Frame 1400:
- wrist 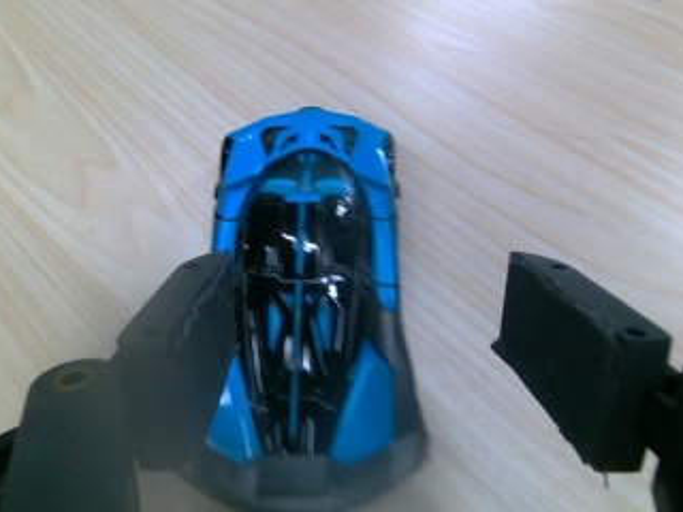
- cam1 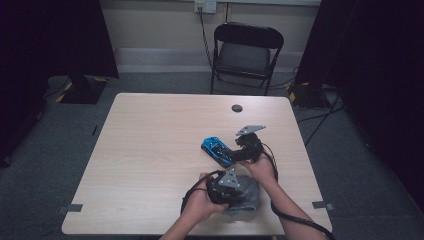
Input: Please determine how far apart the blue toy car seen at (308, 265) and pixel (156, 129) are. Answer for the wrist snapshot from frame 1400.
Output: Best guess: 12.4 cm.
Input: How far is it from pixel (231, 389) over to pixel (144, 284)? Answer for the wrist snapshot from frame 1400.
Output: Roughly 6.9 cm in a straight line.
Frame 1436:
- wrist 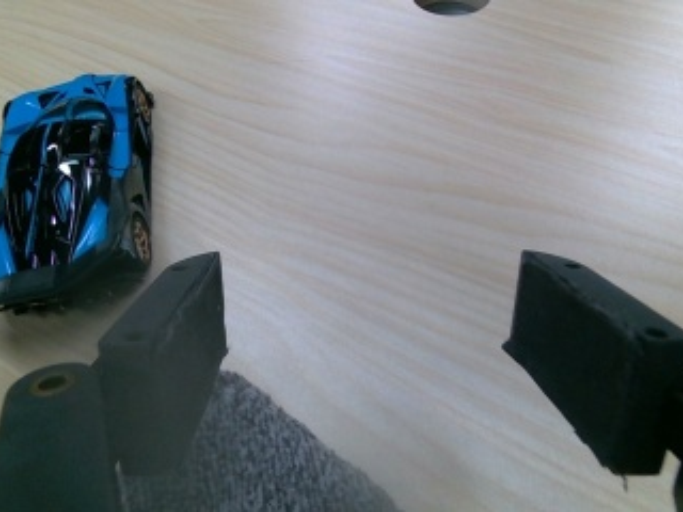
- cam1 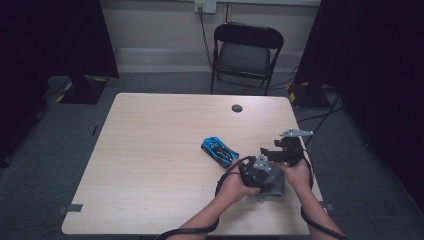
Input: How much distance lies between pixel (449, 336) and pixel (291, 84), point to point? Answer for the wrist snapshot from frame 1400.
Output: Roughly 14.3 cm.
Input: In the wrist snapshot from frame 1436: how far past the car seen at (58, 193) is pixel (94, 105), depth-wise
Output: 3.9 cm behind.
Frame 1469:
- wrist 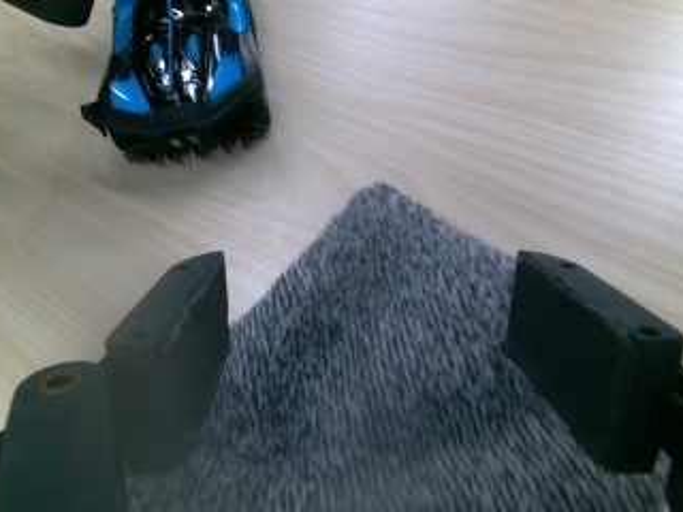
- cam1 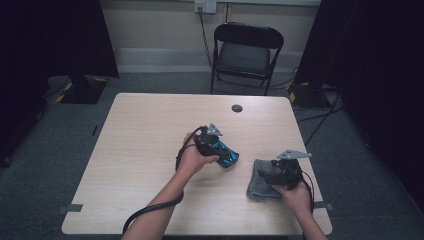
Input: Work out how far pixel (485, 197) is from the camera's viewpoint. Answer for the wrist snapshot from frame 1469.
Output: The depth is 17.3 cm.
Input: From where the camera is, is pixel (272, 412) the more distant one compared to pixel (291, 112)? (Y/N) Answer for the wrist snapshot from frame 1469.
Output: N
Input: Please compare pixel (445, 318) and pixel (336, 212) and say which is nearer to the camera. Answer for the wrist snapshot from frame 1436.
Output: Pixel (445, 318), by the look of it.
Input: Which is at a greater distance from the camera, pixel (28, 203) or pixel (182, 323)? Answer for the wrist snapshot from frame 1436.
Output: Pixel (28, 203) is deeper.
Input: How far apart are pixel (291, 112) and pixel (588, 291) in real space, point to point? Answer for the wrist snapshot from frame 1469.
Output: approx 15.9 cm
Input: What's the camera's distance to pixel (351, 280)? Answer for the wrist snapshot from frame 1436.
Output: Looks like 18.7 cm.
